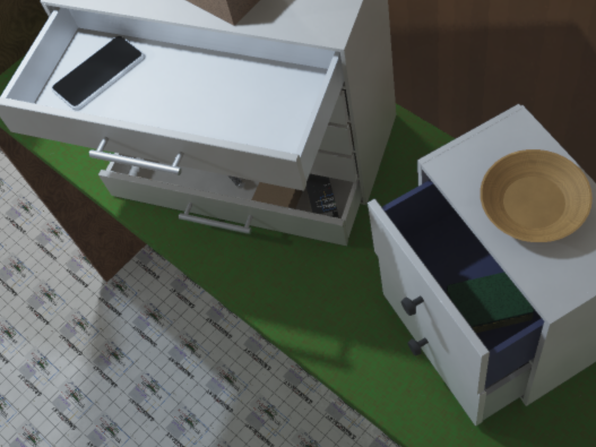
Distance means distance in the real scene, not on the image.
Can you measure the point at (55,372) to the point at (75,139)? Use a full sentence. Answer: The actual distance between the point at (55,372) and the point at (75,139) is close to 1.35 metres.
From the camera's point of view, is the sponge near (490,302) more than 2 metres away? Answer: no
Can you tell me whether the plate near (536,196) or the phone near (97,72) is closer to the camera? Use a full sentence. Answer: Comparing the plate near (536,196) and the phone near (97,72), the smaller distance from the camera belongs to the plate.
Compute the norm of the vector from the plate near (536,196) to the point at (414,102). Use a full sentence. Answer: The real-world distance between the plate near (536,196) and the point at (414,102) is approximately 1.07 metres.
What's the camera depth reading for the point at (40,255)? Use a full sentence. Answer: Relative to the camera, the point at (40,255) sits at a depth of 2.63 metres.
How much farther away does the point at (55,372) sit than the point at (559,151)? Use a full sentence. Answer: Subtracting the depth of the point at (559,151) from that of the point at (55,372) gives 1.27 metres.
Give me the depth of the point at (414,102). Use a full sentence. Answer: The point at (414,102) appears at a camera distance of 2.14 metres.
